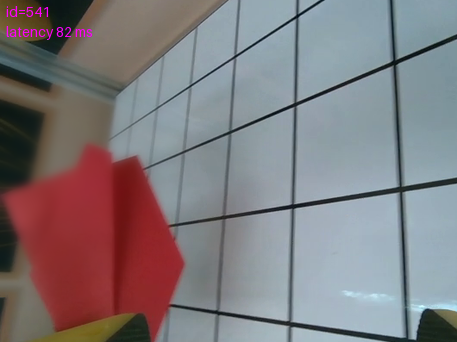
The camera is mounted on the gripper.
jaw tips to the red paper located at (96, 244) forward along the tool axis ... 131mm
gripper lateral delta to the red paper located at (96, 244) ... 128mm to the left
